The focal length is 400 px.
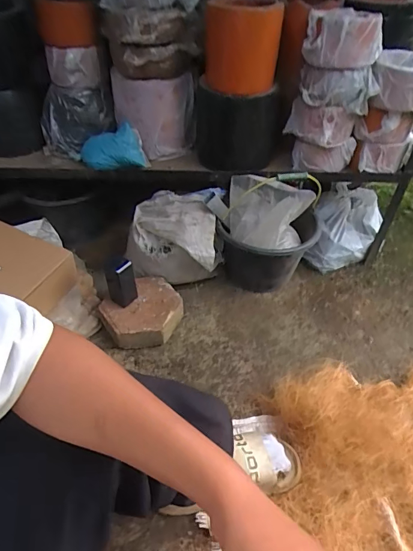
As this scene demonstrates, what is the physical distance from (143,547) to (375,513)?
0.426 meters

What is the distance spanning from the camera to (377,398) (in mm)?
853

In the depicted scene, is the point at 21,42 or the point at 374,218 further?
the point at 374,218

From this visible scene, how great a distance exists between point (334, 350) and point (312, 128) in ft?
1.915

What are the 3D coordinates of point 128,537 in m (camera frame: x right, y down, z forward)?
(-0.144, 0.483, 0.730)

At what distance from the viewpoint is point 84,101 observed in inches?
37.45

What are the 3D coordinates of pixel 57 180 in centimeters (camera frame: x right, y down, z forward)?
(-37.9, -24.2, 100.6)

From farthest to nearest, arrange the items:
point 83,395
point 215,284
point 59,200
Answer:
point 215,284
point 59,200
point 83,395

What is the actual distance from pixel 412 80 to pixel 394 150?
0.183 meters

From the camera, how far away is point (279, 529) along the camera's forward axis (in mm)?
272

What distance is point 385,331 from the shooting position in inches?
44.18

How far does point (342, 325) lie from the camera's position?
1142 mm

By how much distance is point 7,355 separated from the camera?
31.9 cm

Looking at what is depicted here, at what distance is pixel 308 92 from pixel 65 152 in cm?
63.3

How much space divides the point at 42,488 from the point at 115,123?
854 millimetres

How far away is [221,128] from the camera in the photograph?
1.058 metres

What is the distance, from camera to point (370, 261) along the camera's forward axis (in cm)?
128.4

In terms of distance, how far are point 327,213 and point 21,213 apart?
92.5cm

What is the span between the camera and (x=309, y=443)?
2.534ft

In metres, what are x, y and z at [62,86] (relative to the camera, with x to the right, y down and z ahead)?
(-0.336, -0.443, 0.926)

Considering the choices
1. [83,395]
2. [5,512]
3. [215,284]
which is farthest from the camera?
[215,284]

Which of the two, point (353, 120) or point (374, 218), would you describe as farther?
point (374, 218)
